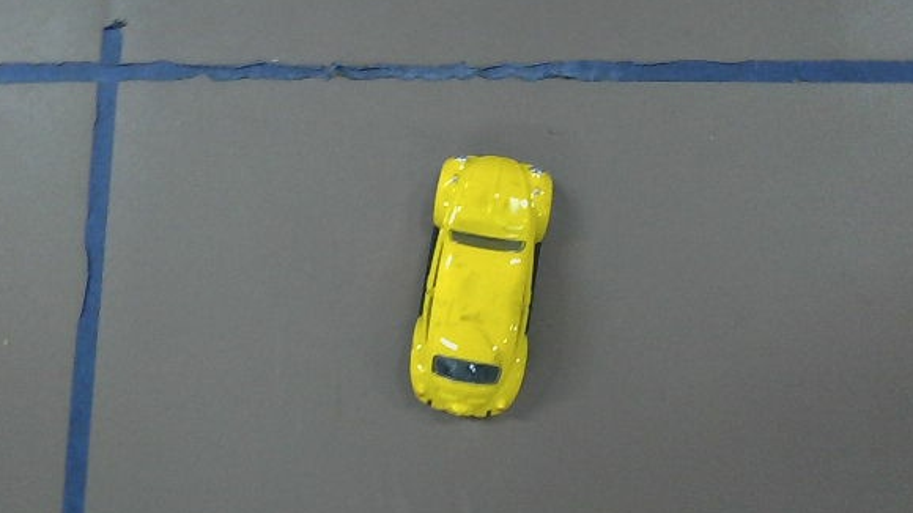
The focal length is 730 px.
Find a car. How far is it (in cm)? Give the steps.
Pixel: (491, 199)
Opposite edges: (459, 413), (500, 156)
Size in pixels = √((500 - 459)² + (413 - 156)²) = 260 px
Physical size ≈ 10.6 cm
Depth = focal length × physical size / size in pixels = 730 × 10.6 / 260 = 29.8 cm
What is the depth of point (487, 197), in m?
0.294
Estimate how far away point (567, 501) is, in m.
0.303
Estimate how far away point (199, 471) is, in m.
0.317
